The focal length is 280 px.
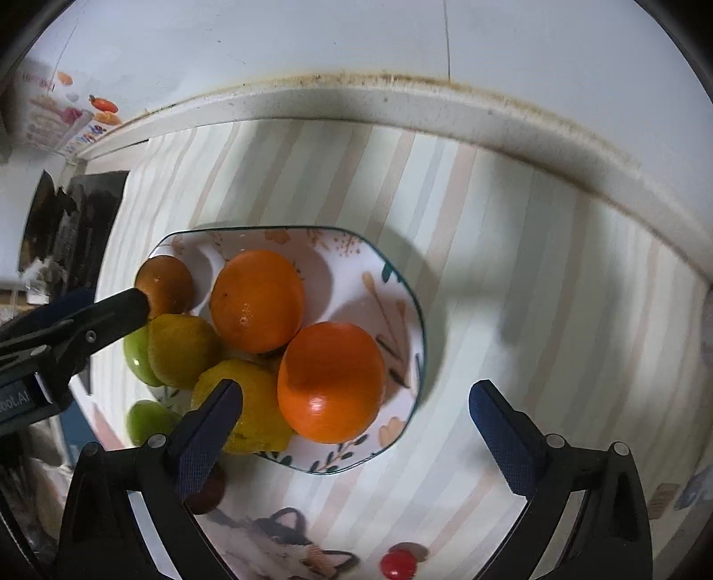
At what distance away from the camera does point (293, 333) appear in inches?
5.97

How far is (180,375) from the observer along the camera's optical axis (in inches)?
5.99

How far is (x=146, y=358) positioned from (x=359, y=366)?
0.173 m

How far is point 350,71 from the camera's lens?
5.34 inches

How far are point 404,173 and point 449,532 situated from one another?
10.42 inches

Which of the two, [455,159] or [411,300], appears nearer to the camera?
[411,300]

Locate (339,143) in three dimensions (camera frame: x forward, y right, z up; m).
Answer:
(0.184, -0.011, 0.121)

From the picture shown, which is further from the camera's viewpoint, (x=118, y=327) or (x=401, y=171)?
(x=401, y=171)

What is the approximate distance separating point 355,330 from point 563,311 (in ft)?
0.433

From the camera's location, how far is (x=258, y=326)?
137mm

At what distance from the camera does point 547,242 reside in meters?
0.142

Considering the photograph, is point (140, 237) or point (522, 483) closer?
point (522, 483)

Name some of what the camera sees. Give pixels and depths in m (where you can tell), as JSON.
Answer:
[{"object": "label", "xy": [13, 399]}, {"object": "plate", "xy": [403, 285], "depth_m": 0.138}]

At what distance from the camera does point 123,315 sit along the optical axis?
0.082 m

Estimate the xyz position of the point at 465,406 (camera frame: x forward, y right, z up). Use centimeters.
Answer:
(15.3, 6.8, -6.3)

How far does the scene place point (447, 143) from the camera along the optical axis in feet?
0.531

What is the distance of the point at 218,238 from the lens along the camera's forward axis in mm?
181

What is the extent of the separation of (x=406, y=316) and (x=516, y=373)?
3.20 inches
